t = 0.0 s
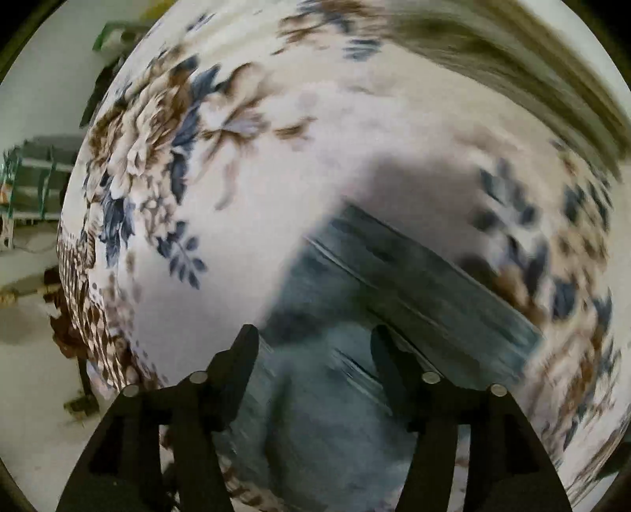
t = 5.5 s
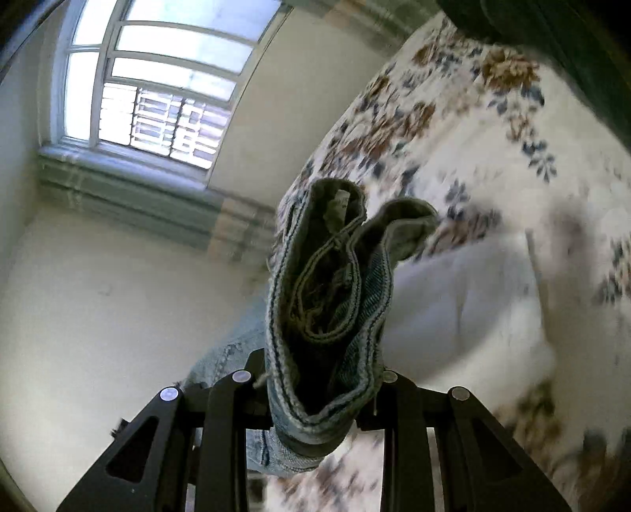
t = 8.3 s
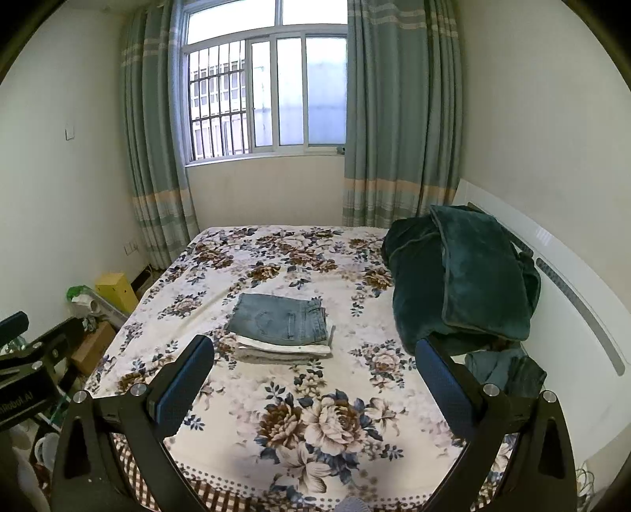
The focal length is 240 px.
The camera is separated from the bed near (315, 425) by 0.596 m.
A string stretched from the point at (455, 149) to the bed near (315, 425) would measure 1.873 m.
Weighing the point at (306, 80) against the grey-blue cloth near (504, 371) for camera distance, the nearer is the grey-blue cloth near (504, 371).
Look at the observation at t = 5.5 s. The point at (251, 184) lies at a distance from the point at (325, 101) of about 0.906 m.
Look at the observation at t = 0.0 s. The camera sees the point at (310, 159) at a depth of 0.146 m.
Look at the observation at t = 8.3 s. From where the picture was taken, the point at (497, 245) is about 0.754 m away.
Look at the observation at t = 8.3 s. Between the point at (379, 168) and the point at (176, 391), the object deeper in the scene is the point at (379, 168).
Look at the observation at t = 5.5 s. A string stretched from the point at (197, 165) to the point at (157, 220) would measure 0.701 m.
